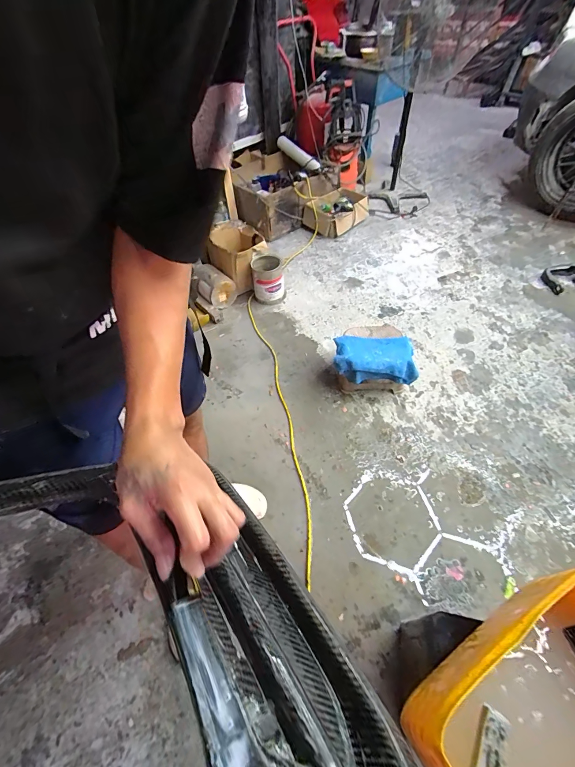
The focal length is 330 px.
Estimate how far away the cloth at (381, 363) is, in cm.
129.0
